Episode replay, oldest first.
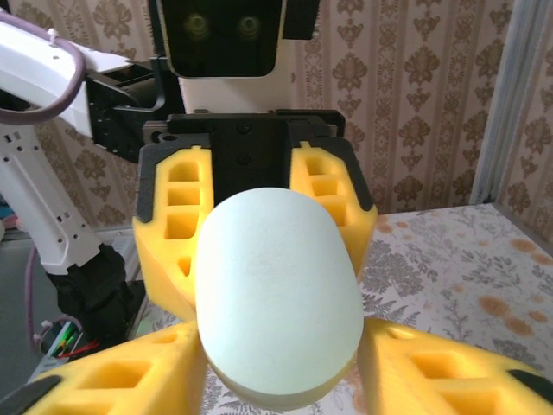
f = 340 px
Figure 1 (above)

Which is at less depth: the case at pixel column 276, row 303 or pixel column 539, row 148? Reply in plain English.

The case at pixel column 276, row 303, I think.

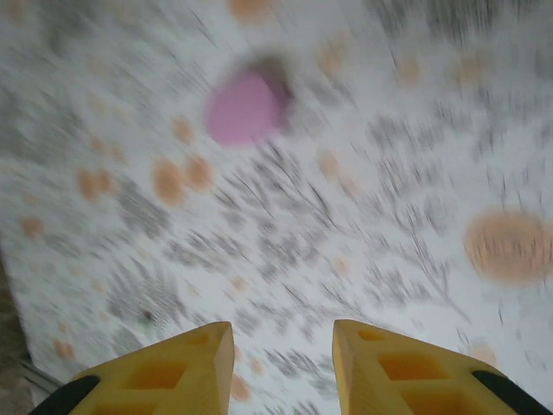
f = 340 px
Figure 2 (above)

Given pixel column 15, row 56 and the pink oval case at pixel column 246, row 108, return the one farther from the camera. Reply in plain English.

Pixel column 15, row 56 is farther.

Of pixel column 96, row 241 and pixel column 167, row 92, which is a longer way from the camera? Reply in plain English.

Pixel column 96, row 241 is further away.

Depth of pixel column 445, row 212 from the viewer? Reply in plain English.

It's roughly 18.1 centimetres from the lens.

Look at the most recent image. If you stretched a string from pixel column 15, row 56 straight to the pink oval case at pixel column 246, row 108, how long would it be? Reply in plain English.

Somewhere around 39.4 centimetres.

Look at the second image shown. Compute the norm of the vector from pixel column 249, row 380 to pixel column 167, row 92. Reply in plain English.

26.1 centimetres

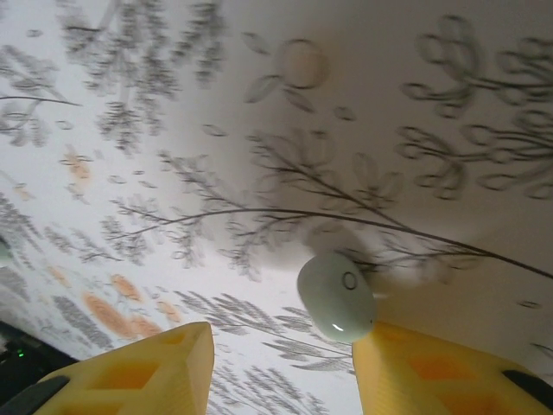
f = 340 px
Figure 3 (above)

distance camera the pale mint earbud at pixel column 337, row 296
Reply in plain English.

Roughly 7.6 centimetres from the viewpoint.

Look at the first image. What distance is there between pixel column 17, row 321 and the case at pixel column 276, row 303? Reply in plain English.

I get 68.3 centimetres.

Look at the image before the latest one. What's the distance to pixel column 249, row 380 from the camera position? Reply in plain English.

Roughly 29.9 centimetres from the viewpoint.

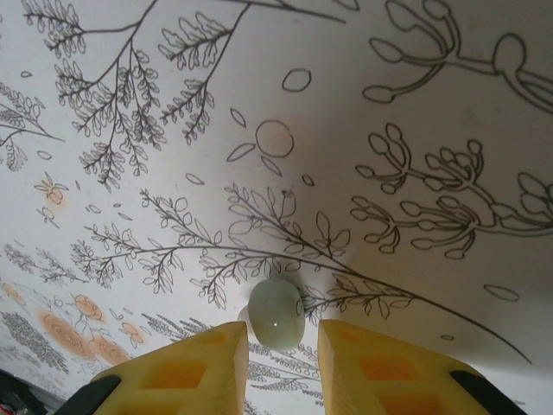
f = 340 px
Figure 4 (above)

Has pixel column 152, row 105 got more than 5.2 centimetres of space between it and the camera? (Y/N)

Y

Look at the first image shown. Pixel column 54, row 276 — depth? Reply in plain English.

The depth is 43.1 centimetres.

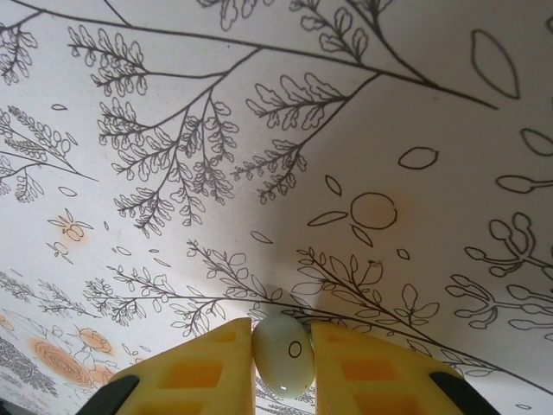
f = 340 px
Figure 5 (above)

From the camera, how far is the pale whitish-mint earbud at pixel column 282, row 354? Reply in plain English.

About 8.3 centimetres.

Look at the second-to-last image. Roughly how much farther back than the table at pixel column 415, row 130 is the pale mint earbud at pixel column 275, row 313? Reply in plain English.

I'd say 3.0 centimetres.

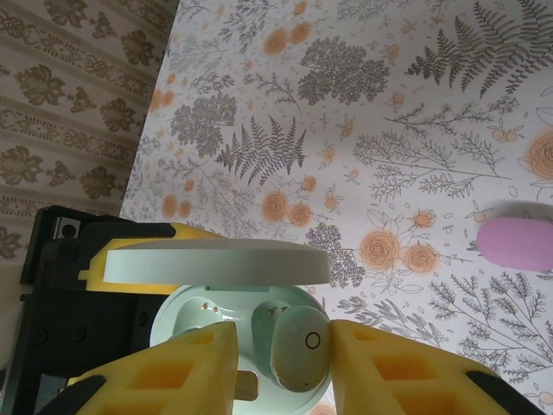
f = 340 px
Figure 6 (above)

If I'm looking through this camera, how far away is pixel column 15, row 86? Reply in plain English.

It's 54.3 centimetres away.

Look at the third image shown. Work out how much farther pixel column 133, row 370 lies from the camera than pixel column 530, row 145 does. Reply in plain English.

The gap is 2.0 centimetres.

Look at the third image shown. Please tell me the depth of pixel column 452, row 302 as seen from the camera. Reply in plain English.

7.6 centimetres or so.

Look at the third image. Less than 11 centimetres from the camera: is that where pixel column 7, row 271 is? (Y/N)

N

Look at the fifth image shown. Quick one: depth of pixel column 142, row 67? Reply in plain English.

Roughly 6.7 centimetres.

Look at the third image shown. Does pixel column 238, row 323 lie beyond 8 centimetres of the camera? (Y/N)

Y

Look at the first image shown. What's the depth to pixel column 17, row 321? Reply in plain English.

56.6 centimetres or so.

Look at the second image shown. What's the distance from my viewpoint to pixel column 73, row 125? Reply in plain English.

Somewhere near 37.7 centimetres.

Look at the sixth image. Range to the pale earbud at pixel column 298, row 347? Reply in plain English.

Somewhere near 8.8 centimetres.

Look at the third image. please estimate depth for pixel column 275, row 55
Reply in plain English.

Its depth is about 6.2 centimetres.

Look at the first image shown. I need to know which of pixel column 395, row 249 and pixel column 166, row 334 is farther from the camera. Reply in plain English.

The farther one is pixel column 395, row 249.

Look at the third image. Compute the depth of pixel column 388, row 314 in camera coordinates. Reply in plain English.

About 8.8 centimetres.

